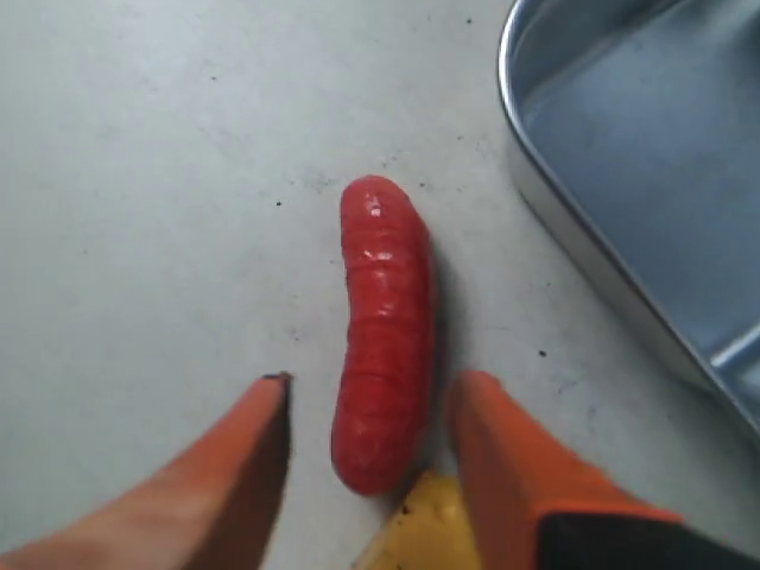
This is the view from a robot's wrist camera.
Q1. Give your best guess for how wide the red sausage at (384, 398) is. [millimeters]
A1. 26 mm

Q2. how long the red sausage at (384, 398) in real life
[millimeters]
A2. 95 mm

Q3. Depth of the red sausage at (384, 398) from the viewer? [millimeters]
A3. 165 mm

